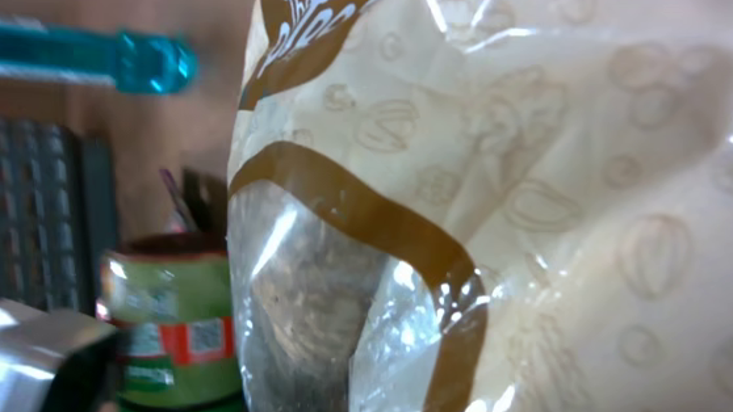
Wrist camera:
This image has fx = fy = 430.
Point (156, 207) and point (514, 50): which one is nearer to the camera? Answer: point (514, 50)
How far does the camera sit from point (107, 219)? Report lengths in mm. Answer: approximately 478 millimeters
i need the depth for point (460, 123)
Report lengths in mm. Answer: approximately 79 millimeters
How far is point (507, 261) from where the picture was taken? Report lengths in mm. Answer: approximately 67 millimeters
